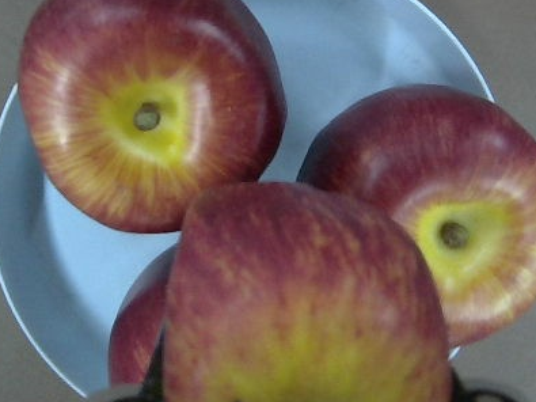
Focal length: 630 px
Q: How far sideways must you move the gripper to be aligned with the plate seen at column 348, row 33? Use a full sentence.
A: Compared with the fingertips, the plate sits off to the side by 2.4 centimeters to the right.
Q: How far should the hand move laterally to line up with the apple seen at column 152, row 91? Use a full sentence.
A: To line the gripper up with the apple seen at column 152, row 91, it needs to move 3.5 centimeters to the left.
